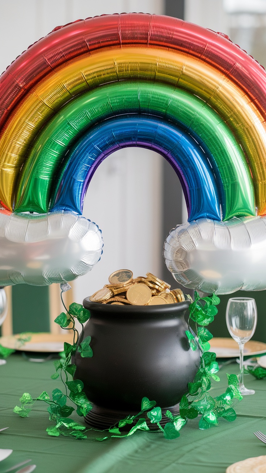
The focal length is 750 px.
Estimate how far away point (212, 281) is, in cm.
134.0
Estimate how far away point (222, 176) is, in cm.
137.3
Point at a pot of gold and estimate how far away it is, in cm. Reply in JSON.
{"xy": [135, 347], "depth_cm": 129.3}
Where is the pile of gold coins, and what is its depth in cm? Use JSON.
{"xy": [137, 291], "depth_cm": 133.2}
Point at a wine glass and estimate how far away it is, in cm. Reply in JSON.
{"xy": [241, 328], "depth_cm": 161.1}
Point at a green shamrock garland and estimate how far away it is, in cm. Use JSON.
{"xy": [148, 407], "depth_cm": 127.5}
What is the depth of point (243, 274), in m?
1.34
